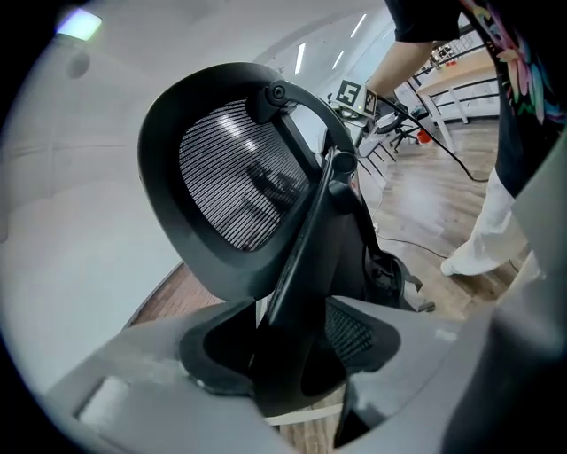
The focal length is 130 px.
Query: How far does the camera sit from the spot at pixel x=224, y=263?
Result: 116 millimeters or so.
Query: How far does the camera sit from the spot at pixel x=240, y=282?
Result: 116 millimeters or so.
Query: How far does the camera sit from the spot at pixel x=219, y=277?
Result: 117 millimeters or so.
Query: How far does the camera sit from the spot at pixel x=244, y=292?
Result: 115 millimeters or so.
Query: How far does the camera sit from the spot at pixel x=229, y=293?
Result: 116 millimeters or so.
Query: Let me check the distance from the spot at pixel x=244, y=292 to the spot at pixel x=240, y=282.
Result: 10 millimeters
